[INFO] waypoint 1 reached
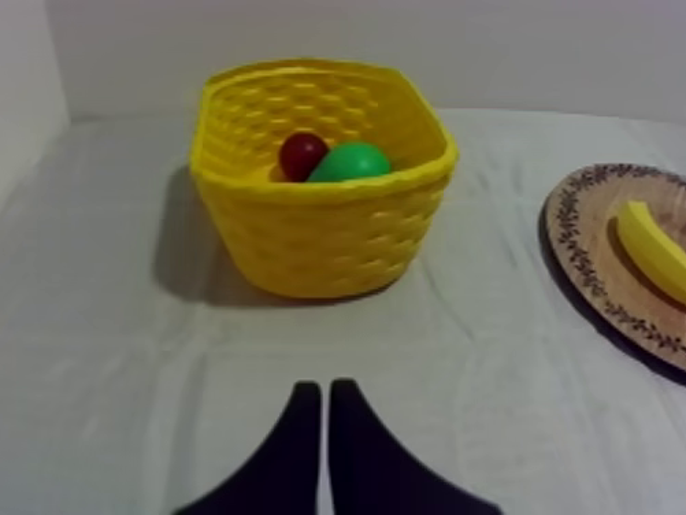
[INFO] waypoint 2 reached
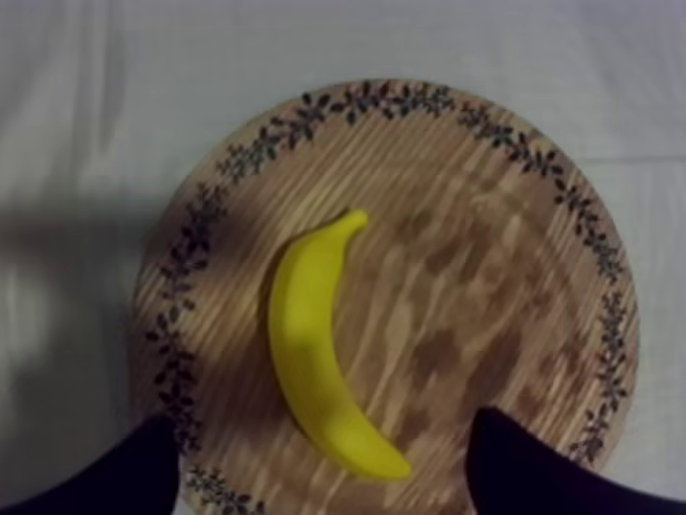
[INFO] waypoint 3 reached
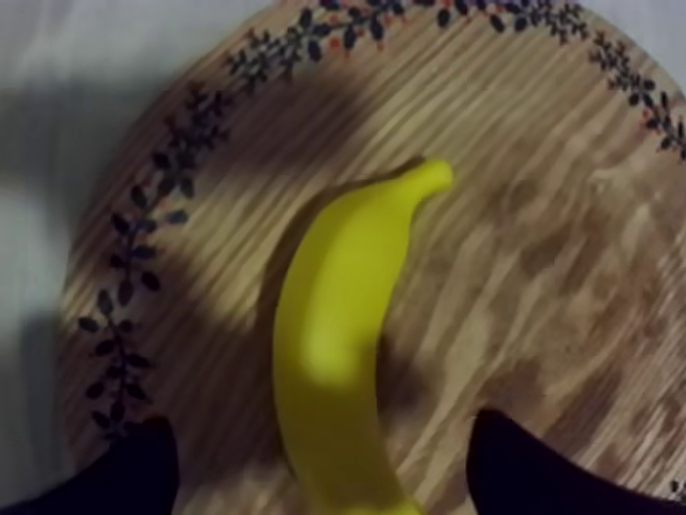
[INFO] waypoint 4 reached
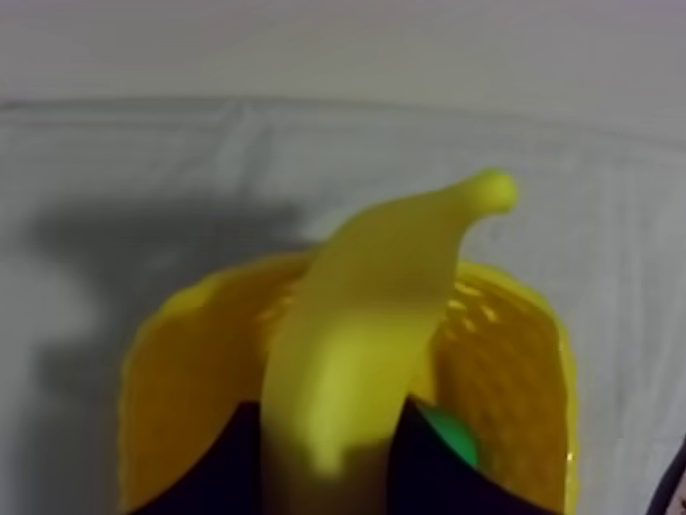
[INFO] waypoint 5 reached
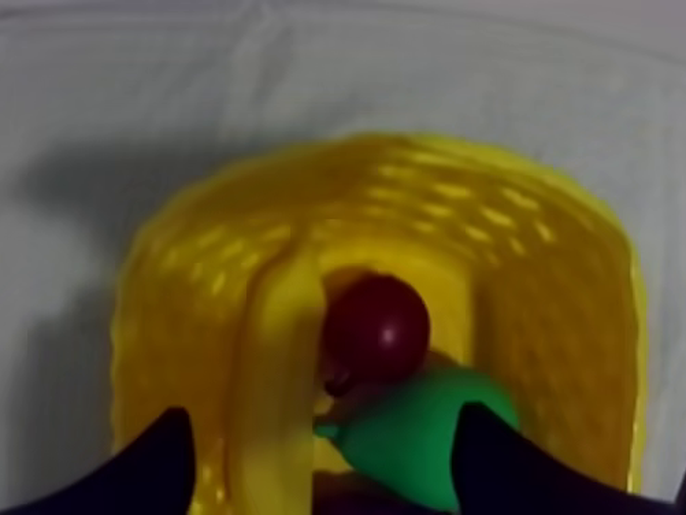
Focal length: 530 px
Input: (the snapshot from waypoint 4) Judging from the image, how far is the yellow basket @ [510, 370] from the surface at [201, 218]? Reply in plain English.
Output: About 22.2 cm, straight-line.
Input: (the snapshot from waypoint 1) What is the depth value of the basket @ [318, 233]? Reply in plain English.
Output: Approximately 33.5 cm.
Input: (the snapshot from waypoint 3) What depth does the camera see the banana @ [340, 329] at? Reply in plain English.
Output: About 18.3 cm.
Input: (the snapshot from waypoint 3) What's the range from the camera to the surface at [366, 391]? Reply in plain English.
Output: 18.8 cm.
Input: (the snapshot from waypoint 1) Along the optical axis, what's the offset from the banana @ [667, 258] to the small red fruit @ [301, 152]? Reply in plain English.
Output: 10.2 cm.
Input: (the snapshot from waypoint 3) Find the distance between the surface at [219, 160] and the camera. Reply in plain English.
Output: Somewhere near 19.1 cm.
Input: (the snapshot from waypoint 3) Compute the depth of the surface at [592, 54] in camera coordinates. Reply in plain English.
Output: Estimated at 21.0 cm.
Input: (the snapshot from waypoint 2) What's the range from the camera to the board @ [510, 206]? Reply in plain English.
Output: Roughly 33.9 cm.
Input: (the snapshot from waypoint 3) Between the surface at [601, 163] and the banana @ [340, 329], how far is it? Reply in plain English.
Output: My estimate is 13.8 cm.
